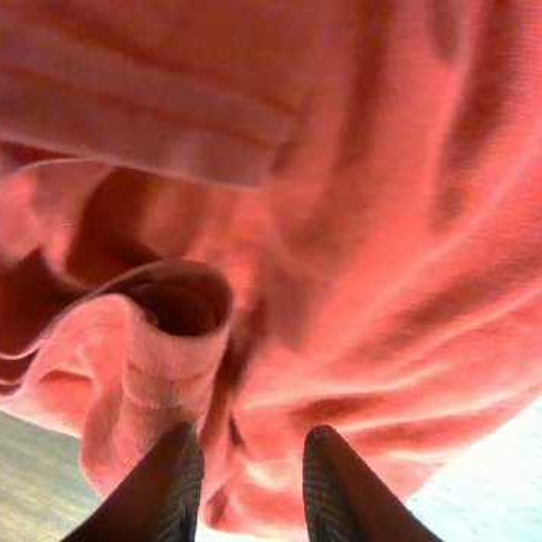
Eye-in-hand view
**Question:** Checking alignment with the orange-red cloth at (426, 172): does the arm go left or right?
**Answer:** right

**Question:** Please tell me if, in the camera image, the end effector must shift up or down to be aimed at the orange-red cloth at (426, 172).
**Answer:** up

